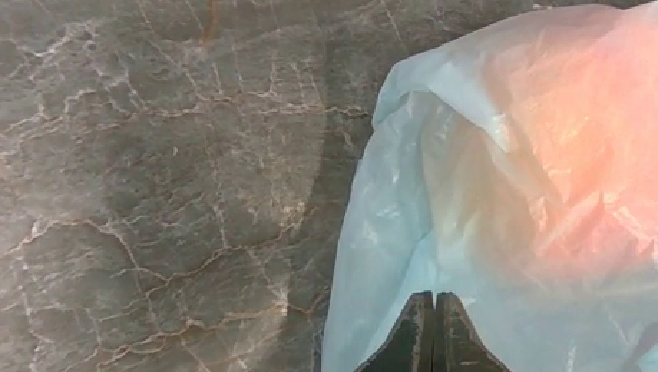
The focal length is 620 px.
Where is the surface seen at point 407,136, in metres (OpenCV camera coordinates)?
(0.022, -0.013, 0.167)

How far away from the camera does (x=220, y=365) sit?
18.0 cm

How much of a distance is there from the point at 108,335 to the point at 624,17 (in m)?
0.15

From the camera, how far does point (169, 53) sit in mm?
172

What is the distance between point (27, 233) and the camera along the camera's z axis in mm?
163

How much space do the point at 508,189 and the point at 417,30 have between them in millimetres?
72

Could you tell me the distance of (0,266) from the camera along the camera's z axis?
6.35 inches

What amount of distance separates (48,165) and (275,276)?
0.06 m

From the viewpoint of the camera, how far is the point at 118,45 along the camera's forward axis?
16.8cm

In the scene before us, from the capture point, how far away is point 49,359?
6.53 inches

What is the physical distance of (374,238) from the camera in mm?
176

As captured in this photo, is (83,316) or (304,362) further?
(304,362)

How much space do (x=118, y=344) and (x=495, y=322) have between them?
0.10m

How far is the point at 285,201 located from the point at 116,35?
2.35 inches

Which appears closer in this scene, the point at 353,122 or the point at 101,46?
the point at 101,46

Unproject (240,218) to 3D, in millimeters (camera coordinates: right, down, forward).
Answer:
(-24, 9, 180)

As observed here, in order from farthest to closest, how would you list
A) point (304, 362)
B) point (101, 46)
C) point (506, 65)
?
point (304, 362)
point (101, 46)
point (506, 65)

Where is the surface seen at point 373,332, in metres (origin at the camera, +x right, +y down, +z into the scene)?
(0.013, 0.042, 0.177)

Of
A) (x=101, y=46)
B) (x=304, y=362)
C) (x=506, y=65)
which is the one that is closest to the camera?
(x=506, y=65)

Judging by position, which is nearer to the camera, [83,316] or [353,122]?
[83,316]

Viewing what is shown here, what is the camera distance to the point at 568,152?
13.9 cm

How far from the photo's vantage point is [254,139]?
180mm
